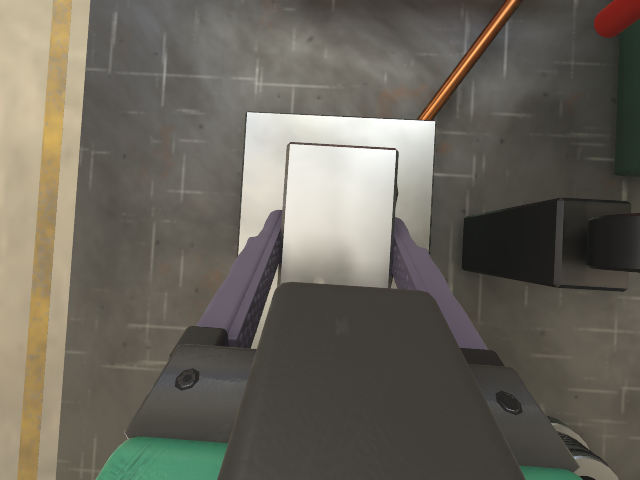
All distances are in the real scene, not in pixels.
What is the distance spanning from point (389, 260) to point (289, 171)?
2.76 inches

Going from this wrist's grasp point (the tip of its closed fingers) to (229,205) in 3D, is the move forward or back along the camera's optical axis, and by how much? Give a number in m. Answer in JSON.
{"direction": "forward", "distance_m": 0.078}

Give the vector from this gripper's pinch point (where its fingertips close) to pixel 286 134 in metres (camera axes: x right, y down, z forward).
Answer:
(-0.038, -0.078, 0.048)

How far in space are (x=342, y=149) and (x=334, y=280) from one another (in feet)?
0.226

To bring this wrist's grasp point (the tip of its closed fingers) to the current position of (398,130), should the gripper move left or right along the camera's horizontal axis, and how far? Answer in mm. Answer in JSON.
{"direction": "right", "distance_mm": 55}

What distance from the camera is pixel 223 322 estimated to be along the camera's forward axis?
0.266ft

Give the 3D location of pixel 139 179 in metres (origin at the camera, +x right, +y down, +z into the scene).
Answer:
(-0.172, -0.058, 0.247)

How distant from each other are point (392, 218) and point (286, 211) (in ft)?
0.183

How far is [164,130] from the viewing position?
9.76 inches

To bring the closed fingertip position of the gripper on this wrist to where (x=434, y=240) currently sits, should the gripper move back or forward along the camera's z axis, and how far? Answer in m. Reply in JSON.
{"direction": "forward", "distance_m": 0.074}

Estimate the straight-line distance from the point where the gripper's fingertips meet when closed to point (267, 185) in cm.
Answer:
8.0

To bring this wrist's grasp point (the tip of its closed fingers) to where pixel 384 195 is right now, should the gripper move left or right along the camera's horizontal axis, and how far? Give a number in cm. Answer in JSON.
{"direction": "right", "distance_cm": 2.4}

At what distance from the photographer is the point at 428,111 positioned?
22.0cm

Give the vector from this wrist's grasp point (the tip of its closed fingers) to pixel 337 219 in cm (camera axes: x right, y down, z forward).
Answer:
(-0.1, -0.1, -3.2)

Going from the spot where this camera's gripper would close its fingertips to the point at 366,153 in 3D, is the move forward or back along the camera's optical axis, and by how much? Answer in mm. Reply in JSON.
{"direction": "back", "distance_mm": 32}

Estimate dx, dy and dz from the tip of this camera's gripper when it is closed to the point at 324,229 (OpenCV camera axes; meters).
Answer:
(-0.008, 0.004, -0.032)

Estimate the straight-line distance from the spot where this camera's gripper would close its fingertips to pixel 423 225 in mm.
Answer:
87

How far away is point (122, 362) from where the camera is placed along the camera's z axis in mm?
245

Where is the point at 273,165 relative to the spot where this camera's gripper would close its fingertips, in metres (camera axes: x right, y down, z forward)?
(-0.049, -0.052, 0.047)

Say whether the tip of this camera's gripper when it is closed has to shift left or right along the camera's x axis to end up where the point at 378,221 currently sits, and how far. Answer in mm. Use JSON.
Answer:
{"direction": "right", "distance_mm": 21}
